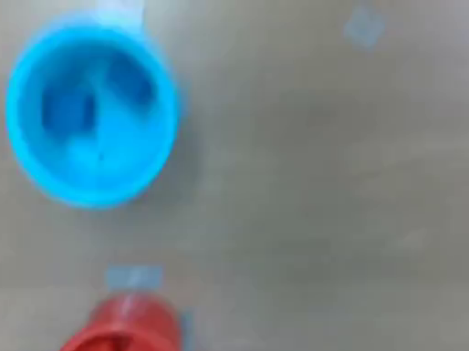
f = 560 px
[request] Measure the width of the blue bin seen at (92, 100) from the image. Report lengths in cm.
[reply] roughly 9.9 cm
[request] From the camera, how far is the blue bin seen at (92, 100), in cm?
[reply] roughly 38.4 cm
